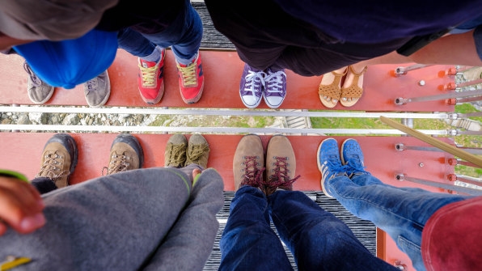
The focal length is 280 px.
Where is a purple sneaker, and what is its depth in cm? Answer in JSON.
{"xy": [251, 86], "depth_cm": 111.8}
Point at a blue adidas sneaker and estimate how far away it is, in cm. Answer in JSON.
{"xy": [353, 158], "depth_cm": 115.2}
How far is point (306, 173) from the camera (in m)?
1.21
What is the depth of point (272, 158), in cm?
114.8
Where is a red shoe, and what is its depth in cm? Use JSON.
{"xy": [151, 79], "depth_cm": 108.3}
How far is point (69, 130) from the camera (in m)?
1.15
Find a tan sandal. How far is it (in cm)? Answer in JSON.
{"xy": [352, 89], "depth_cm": 112.7}
